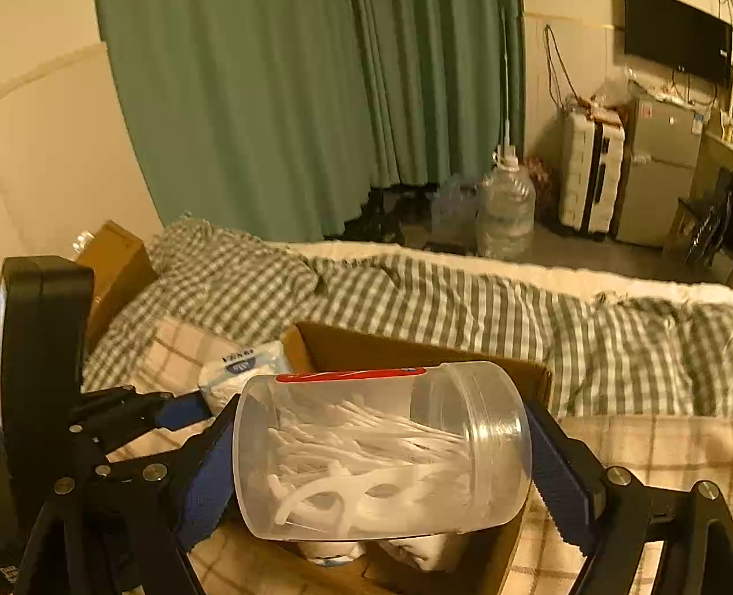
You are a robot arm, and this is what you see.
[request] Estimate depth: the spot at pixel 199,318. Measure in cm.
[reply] 43 centimeters
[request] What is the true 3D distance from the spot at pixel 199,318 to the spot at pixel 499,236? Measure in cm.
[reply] 139 centimeters
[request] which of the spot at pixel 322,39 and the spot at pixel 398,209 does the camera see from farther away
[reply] the spot at pixel 398,209
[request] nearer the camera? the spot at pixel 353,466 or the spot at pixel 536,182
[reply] the spot at pixel 353,466
